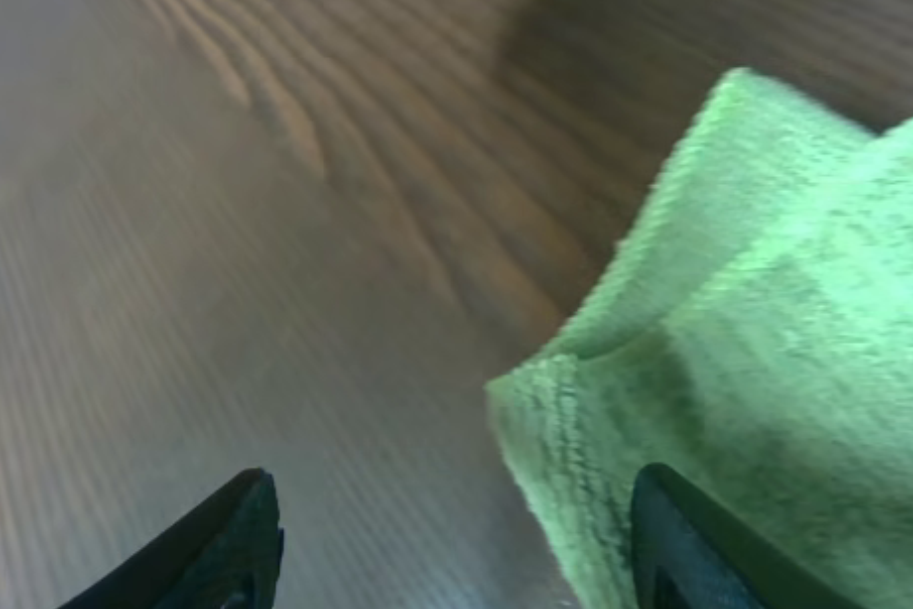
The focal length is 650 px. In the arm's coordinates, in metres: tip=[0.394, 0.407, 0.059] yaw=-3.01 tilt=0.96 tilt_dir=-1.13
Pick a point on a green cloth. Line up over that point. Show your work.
Green cloth: at (818, 348)
Going straight down, the gripper lands at: (558, 551)
Offset right in the picture ≈ 0.057 m
Offset up in the picture ≈ 0.027 m
Picture right, in the arm's axes = (cos(yaw), sin(yaw)) = (cos(-3.01), sin(-3.01)) = (-0.991, -0.131)
Picture up, in the arm's axes = (-sin(yaw), cos(yaw)) = (0.131, -0.991)
Move = offset right * picture right + offset up * picture up = 0.057 * (-0.991, -0.131) + 0.027 * (0.131, -0.991) = (-0.053, -0.034) m
Goal = tip + move = (0.394, 0.407) + (-0.053, -0.034) = (0.341, 0.373) m
Length of the move = sqrt((-0.053)^2 + (-0.034)^2) = 0.063 m
Lined up to begin with (within 0.02 m)? 0.063 >= 0.02, so no
